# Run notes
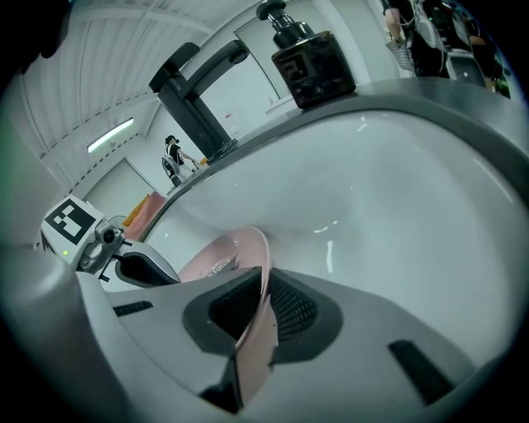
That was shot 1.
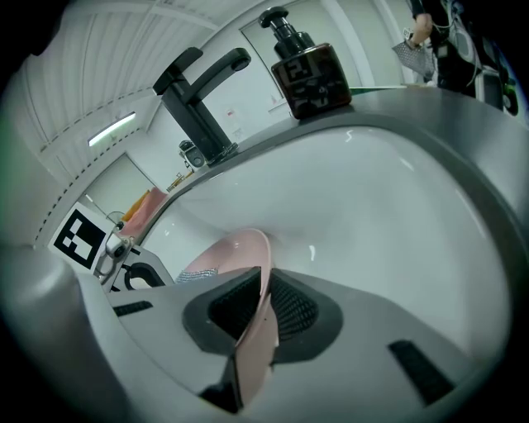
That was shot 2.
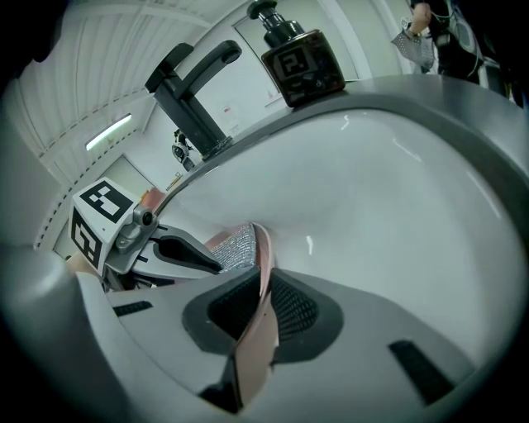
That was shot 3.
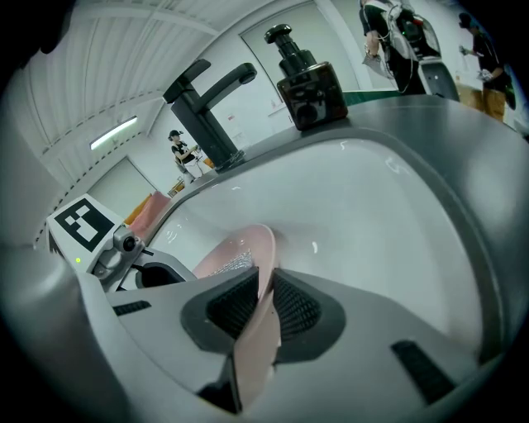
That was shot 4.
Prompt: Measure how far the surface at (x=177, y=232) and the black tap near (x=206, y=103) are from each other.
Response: 12.0 inches

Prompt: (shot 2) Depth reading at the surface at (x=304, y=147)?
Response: 4.8 inches

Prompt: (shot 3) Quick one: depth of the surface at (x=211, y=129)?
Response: 6.7 inches

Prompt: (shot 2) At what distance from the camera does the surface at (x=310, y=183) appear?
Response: 5.2 inches

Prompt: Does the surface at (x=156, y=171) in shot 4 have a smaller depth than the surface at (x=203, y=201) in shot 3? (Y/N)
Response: N

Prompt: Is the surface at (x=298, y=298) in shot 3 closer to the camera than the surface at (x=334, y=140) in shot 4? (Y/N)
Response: Y

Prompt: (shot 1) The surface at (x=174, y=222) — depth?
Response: 10.8 inches

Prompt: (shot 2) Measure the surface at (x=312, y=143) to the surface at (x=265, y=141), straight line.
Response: 2.0 inches

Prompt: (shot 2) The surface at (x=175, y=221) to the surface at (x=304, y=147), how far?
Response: 13.3 inches

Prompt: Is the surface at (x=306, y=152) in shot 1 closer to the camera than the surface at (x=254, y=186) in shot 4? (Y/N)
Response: Y

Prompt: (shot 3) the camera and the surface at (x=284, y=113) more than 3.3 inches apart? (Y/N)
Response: Y

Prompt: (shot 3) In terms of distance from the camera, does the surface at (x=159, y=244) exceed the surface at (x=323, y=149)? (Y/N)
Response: Y

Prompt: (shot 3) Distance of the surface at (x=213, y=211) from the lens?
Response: 9.6 inches

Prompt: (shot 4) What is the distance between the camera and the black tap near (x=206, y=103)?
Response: 5.6 inches

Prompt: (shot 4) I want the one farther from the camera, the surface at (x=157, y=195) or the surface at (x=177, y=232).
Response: The surface at (x=157, y=195)

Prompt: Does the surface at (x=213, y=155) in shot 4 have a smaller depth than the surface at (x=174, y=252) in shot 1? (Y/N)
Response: Y

